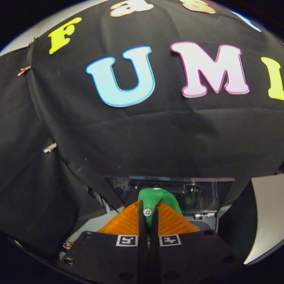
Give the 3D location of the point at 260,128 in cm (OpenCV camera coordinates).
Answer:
(66.0, -9.8, 49.5)

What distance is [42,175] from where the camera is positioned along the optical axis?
2.256ft

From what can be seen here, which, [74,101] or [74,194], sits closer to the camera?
[74,101]

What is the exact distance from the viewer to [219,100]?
1.612 ft

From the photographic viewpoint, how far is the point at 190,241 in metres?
0.051

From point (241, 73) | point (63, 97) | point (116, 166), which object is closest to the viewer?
point (241, 73)

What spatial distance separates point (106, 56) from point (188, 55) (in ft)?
1.209

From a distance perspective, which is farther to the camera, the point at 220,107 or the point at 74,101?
the point at 74,101

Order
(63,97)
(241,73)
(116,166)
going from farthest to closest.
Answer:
(116,166) → (63,97) → (241,73)

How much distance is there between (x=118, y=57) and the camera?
18.15 inches

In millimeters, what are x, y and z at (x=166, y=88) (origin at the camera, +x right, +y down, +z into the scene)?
(103, -269, 518)

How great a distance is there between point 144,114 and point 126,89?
16.4cm

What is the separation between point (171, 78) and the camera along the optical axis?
48.7cm

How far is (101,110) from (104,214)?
3.928 ft

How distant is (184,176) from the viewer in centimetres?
77.4

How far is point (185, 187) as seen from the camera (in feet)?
0.940

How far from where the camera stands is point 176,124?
1.964 ft

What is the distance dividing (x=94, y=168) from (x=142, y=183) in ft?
2.217

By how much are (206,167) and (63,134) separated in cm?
95.8

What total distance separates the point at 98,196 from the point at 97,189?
216 mm

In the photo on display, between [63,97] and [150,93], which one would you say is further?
[63,97]

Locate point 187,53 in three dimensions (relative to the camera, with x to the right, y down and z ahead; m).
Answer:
(0.183, -0.440, 0.402)

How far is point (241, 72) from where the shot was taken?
376 millimetres
